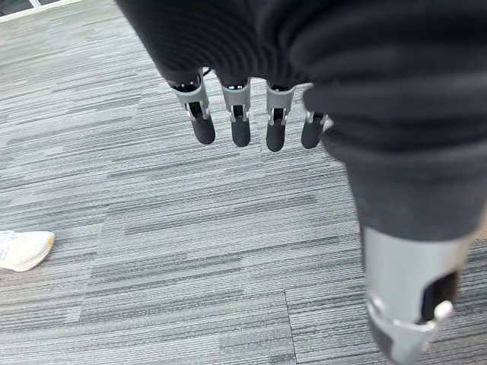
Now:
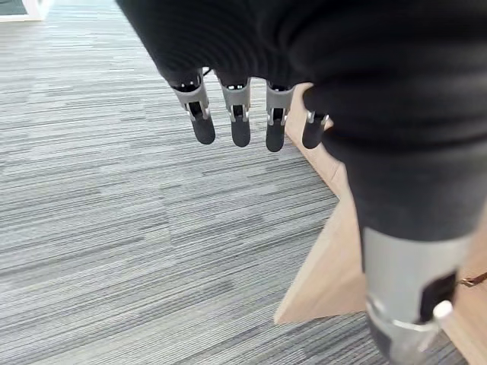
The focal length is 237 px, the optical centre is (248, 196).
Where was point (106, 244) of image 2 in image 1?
[189, 159]
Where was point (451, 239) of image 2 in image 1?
on the gripper
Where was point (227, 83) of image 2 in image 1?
on the gripper
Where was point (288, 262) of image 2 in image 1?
hidden
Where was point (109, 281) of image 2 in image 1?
[191, 187]
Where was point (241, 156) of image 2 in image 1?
hidden
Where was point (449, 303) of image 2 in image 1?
on the gripper
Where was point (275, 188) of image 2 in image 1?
hidden
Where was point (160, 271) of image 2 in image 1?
[232, 182]
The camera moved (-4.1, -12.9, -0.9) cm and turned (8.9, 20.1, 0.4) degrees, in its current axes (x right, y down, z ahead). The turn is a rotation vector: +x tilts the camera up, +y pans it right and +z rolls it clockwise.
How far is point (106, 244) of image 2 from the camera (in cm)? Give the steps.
In image 1: (189, 159)
Lens distortion: small
Without the rotation = (189, 159) rotated by (-8.9, -20.1, -0.4) degrees = (89, 194)
Disparity in y = 194 - 244 = -50 px
Pixels from centre = 194 - 196 = -2 px
Depth = (focal length · move down - pixels from centre · move ahead) / disparity = (237 · (-12.9) - (-2) · (-0.9)) / (-50) = (-3057.3 - 1.8) / (-50) = -3059.1 / (-50) = 61.2 cm
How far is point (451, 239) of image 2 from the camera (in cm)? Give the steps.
In image 1: it moves with the camera, so can't triangulate
Estimated depth ≈ 6.1 cm
